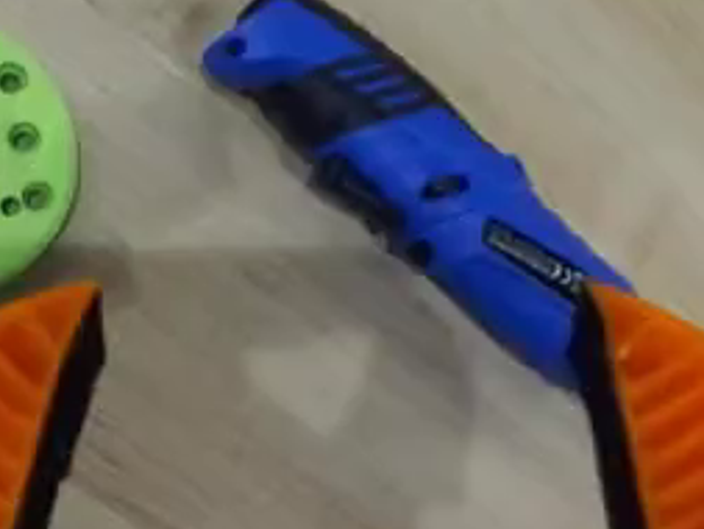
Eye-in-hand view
At what distance from the camera does the screwdriver at 416,182 appear? Measure in centimetres. Number only.
32.5
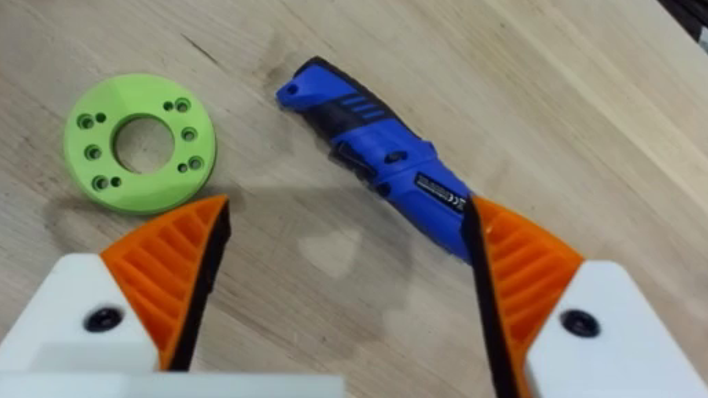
At what distance from the camera does point 521,170 appear? Measure in centimetres. Number only.
41.6
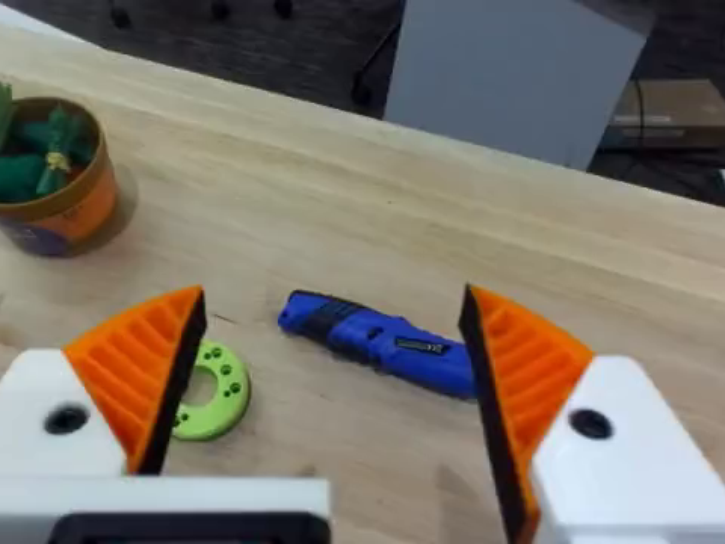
At what distance from the camera does the tan-orange bucket at 37,180 appear? Measure in centimetres. Number only.
50.1
